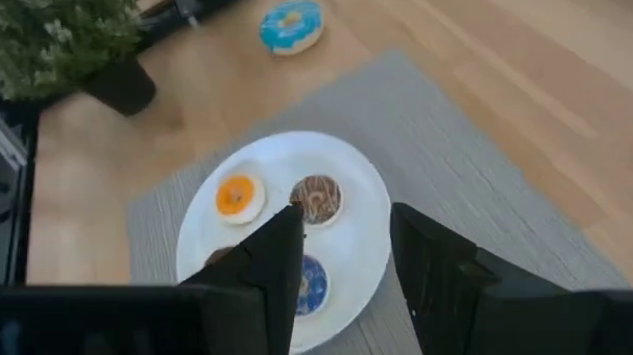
If someone at the camera is told to take the rightmost of the two, which do they pick, the potted plant @ (57, 32) or the blue-iced donut @ (291, 26)?
the blue-iced donut

If you cut the picture in two and binned the half without the potted plant @ (57, 32), which half, left or right, did you bin?
right

